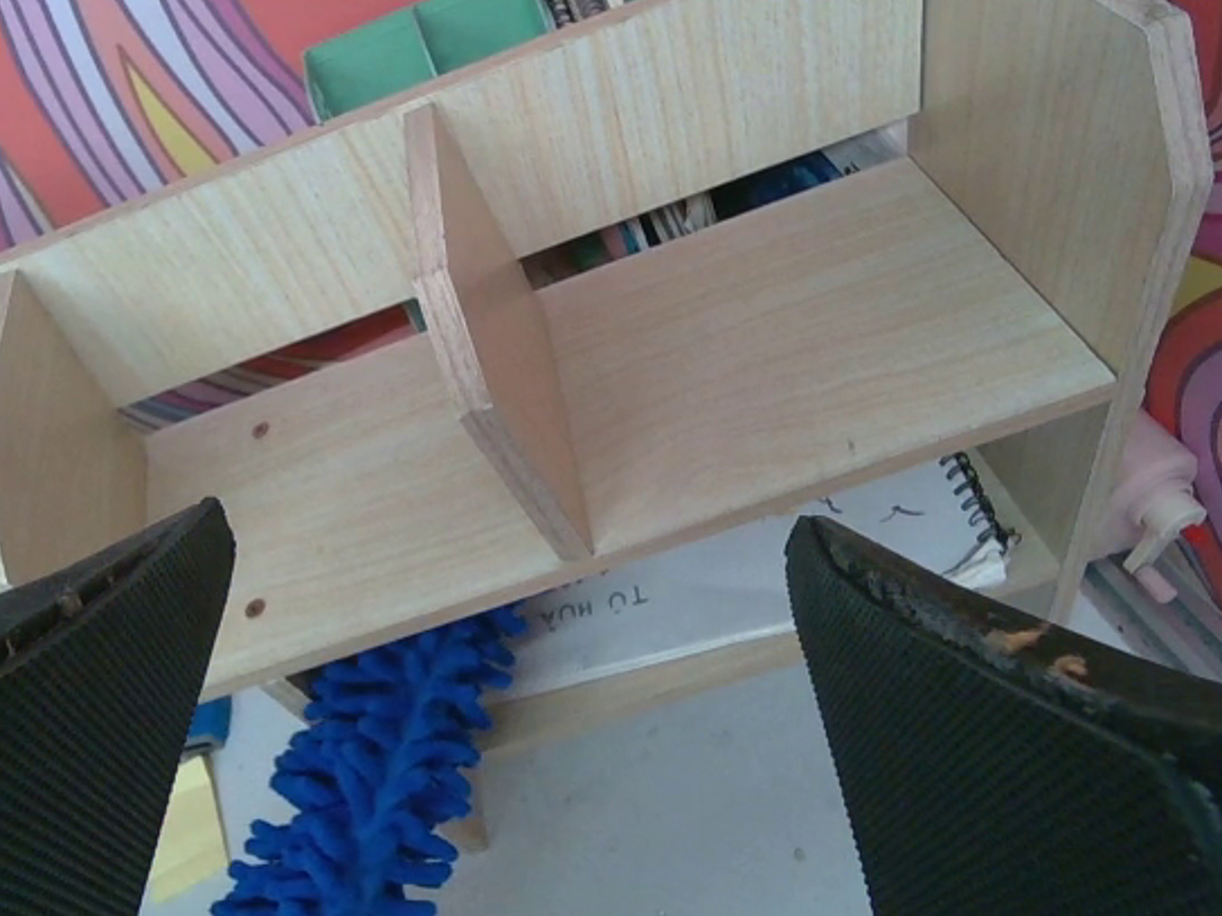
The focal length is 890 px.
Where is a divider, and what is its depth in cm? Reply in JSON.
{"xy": [482, 309], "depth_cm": 27.8}
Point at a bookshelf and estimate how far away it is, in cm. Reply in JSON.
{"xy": [962, 293], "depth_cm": 33.3}
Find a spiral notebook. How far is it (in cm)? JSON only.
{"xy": [707, 595], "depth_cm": 41.0}
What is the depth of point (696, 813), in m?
0.486
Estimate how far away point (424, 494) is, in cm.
35.2
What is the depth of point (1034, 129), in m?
0.292
